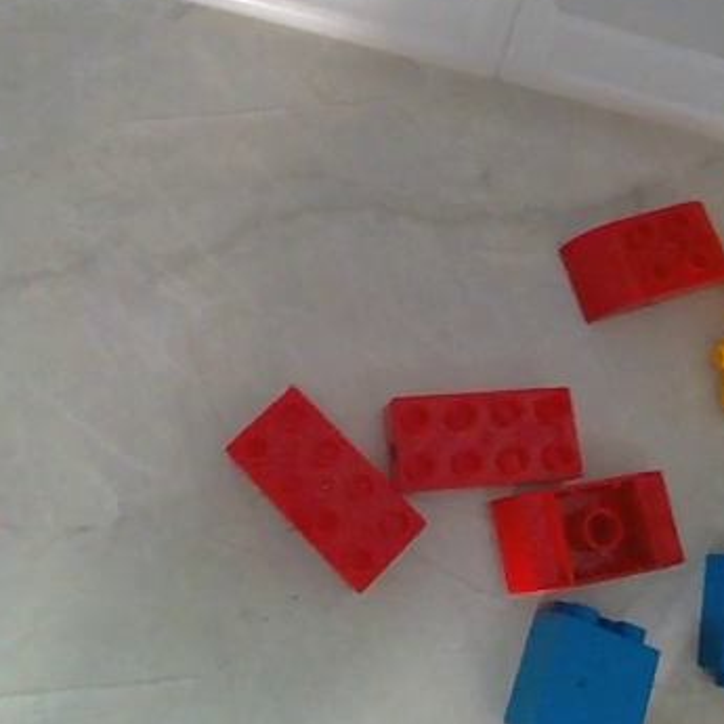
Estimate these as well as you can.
From the camera's viewpoint, would 'go left of the blue brick located at (x=588, y=666)' be a good hint for finding the red lego located at (x=294, y=456)?
1. yes 2. no
1
Relative to the blue brick located at (x=588, y=666), which way, left or right in the camera view, is the gripper's sideways misalignment?
1. right 2. left
2
